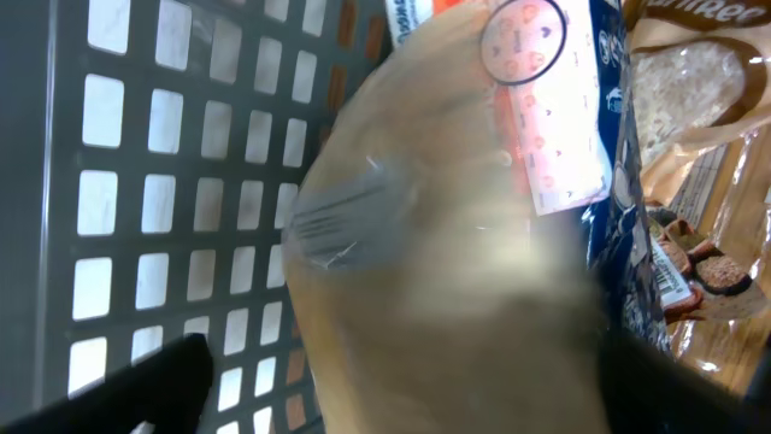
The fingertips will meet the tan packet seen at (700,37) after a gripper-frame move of 12 centimeters right, 7 centimeters up and 10 centimeters forward.
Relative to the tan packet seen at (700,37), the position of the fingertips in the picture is lower.
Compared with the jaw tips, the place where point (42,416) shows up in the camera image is lower.
